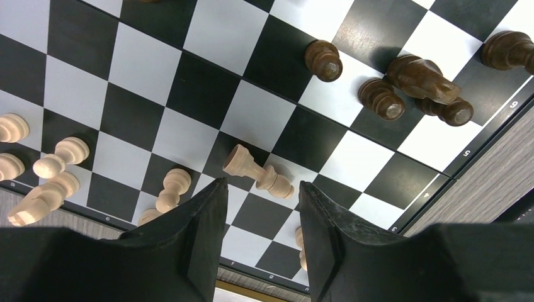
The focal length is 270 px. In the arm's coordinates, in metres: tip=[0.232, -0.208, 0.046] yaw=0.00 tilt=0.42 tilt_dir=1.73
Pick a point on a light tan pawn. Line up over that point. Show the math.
Light tan pawn: at (242, 167)
Going straight down, the gripper lands at: (261, 182)
Error right in the picture ≈ -0.010 m
Error up in the picture ≈ 0.011 m
Picture right, in the arm's axes = (cos(yaw), sin(yaw)) = (cos(0.00), sin(0.00)) = (1.000, 0.000)
Picture up, in the arm's axes = (-sin(yaw), cos(yaw)) = (0.000, 1.000)
Move = error right × picture right + error up × picture up = -0.010 × (1.000, 0.000) + 0.011 × (0.000, 1.000) = (-0.010, 0.011) m
Target = tip + move = (0.232, -0.208) + (-0.010, 0.011) = (0.222, -0.197) m
Distance to move = √((-0.010)² + 0.011²) = 0.015 m
Lined up before the move (within 0.02 m)? 0.015 < 0.02, so yes
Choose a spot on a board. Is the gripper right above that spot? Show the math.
Board: at (173, 80)
Going straight down, the gripper lands at: (261, 182)
Error right in the picture ≈ -0.046 m
Error up in the picture ≈ 0.054 m
Picture right, in the arm's axes = (cos(yaw), sin(yaw)) = (cos(0.00), sin(0.00)) = (1.000, 0.000)
Picture up, in the arm's axes = (-sin(yaw), cos(yaw)) = (0.000, 1.000)
Move = error right × picture right + error up × picture up = -0.046 × (1.000, 0.000) + 0.054 × (0.000, 1.000) = (-0.046, 0.054) m
Target = tip + move = (0.232, -0.208) + (-0.046, 0.054) = (0.186, -0.154) m
Distance to move = √((-0.046)² + 0.054²) = 0.071 m
Lined up (within 0.02 m)? 0.071 ≥ 0.02, so no
